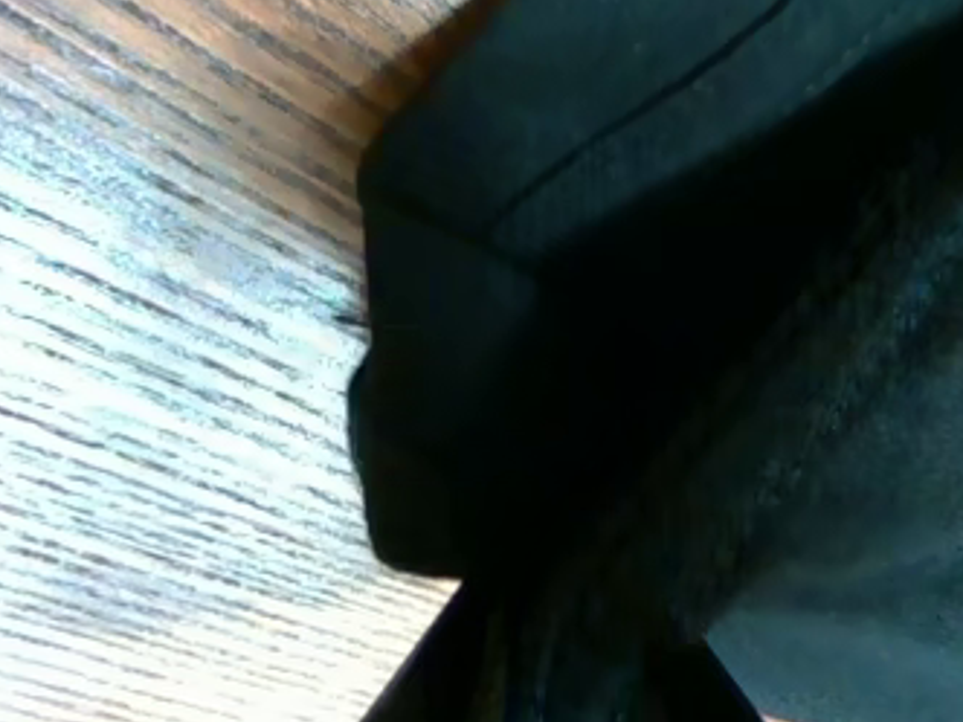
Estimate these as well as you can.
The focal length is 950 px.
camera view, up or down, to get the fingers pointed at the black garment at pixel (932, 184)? Up.
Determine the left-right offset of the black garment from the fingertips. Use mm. Just about 38 millimeters to the right.
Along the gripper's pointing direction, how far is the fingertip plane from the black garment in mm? The black garment: 22 millimeters.
